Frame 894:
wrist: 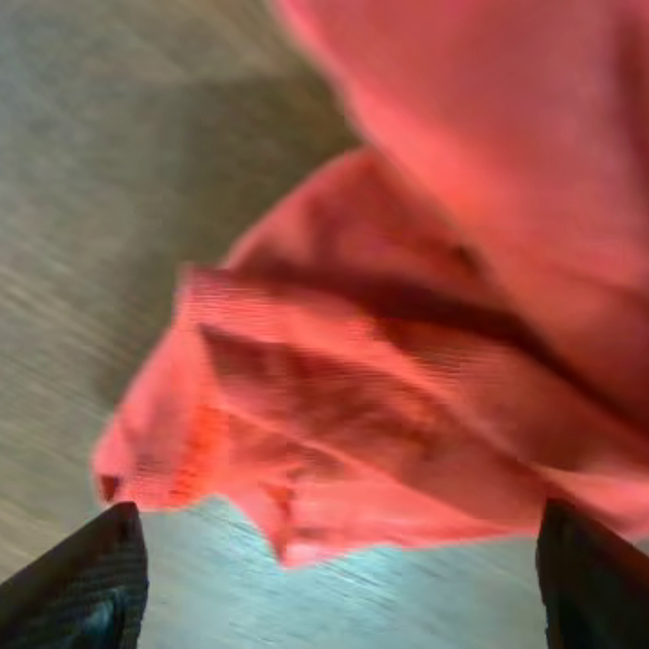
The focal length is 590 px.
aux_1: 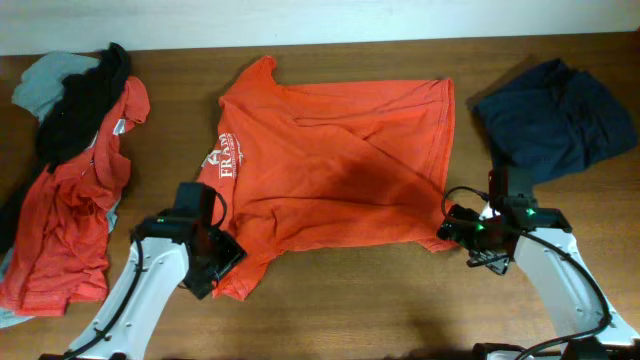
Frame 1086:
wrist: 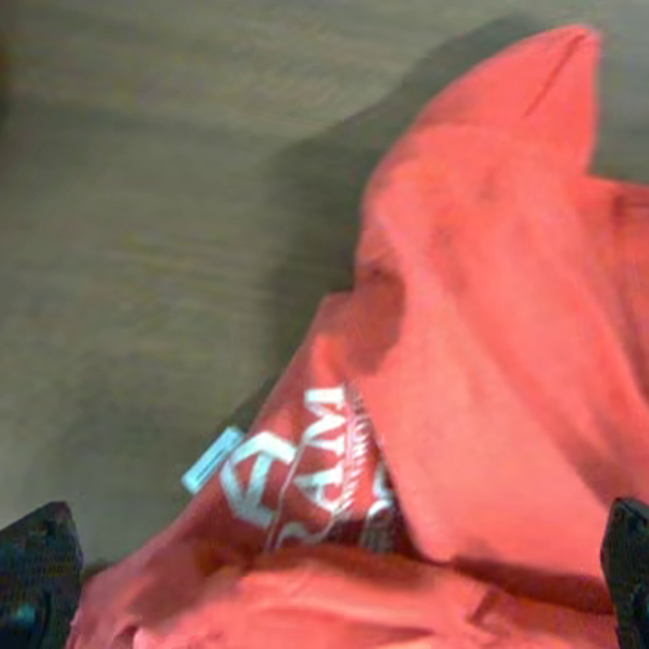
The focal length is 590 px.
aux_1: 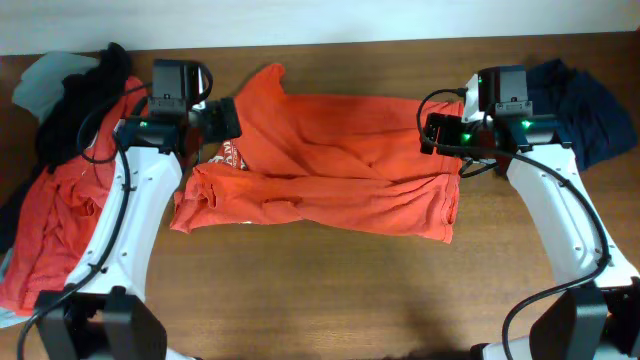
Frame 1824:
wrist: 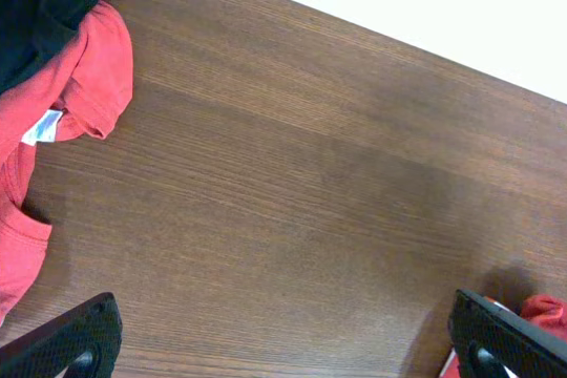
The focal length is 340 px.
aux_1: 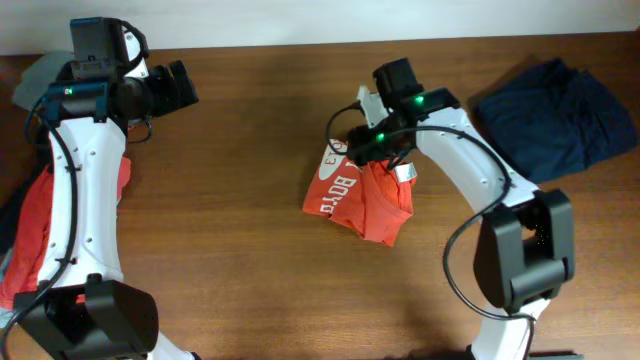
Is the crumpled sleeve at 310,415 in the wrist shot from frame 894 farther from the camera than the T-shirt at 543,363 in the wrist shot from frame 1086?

No

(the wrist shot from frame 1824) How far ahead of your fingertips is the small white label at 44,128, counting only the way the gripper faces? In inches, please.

8.9

